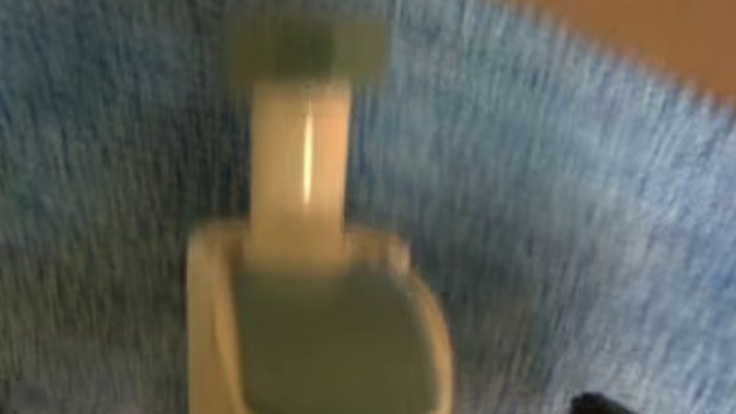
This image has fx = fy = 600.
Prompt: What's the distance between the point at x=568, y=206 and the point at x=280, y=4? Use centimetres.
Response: About 5.4 cm apart.

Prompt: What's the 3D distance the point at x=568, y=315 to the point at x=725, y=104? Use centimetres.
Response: Roughly 4.0 cm in a straight line.

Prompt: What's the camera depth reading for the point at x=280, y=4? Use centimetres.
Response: I'd say 8.4 cm.

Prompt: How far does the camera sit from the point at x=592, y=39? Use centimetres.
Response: Looks like 9.6 cm.

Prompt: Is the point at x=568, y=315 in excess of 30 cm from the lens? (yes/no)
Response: no

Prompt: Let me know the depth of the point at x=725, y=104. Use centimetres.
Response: Around 10.2 cm.

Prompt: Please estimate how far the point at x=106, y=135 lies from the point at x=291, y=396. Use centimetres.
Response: Around 4.7 cm, point to point.

